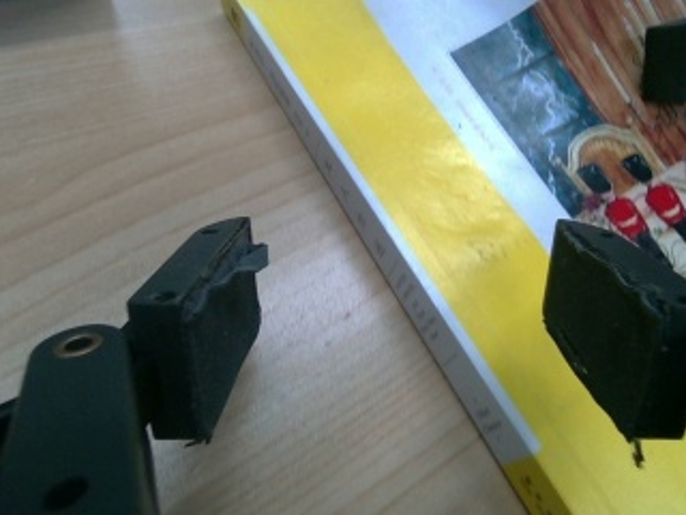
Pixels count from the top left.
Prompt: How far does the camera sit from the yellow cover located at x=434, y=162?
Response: About 14.4 cm from the camera.

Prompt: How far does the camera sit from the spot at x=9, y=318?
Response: About 11.3 cm from the camera.

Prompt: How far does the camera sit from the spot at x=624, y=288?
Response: About 7.2 cm from the camera.

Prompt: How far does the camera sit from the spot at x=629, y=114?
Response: About 15.9 cm from the camera.

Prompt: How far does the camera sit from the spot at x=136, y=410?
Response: About 5.7 cm from the camera.

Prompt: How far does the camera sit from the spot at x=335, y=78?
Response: About 15.5 cm from the camera.

